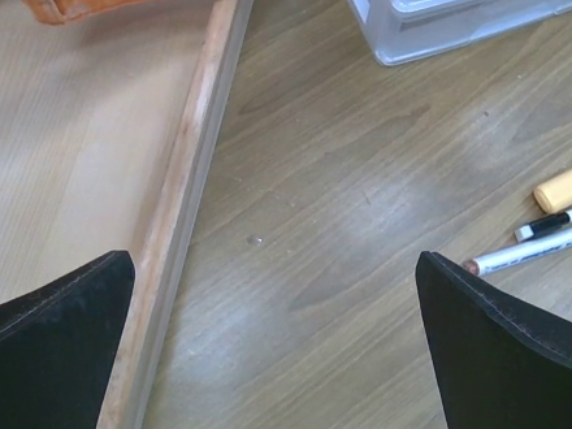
How much more distant than pixel x=271, y=336 is pixel x=115, y=30?
2.2 in
Where along the depth axis is pixel x=334, y=185, counting from the camera?
15.3 in
How far does pixel x=185, y=376 lie from the point of view of this shot?
14.0 in
What's the z-distance of pixel x=152, y=194 from the camera?
15.1 in
Please report the distance between the lens and pixel x=449, y=251.
14.8 in
Find the depth of pixel x=177, y=386.
13.9 in
